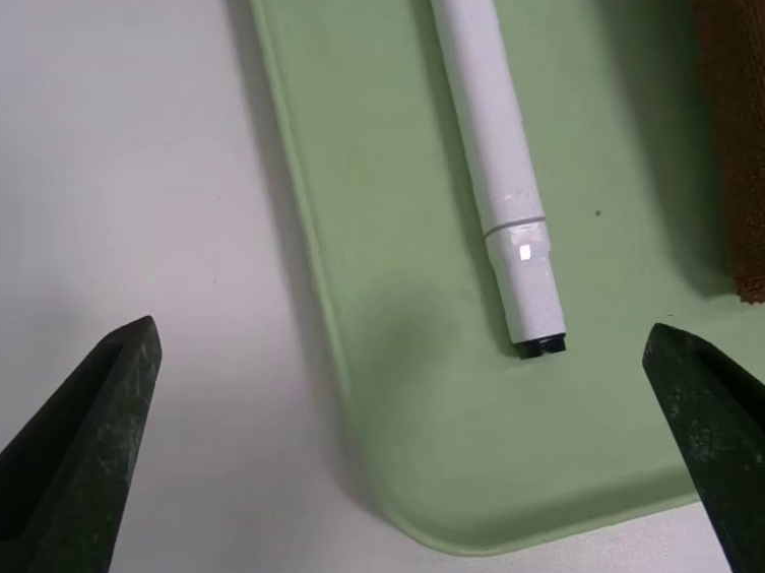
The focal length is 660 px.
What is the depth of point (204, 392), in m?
0.183
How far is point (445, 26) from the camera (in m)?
0.180
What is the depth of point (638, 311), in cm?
19.2
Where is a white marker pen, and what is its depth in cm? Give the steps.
Position in the image: (492, 164)
Endpoints: (471, 177), (531, 163)
Apparent span = √((531 − 471)² + (177 − 163)²) = 62 px
Physical span ≈ 1.6 cm
Distance = focal length × physical span ÷ apparent span = 660 × 1.6 ÷ 62 = 17.0 cm
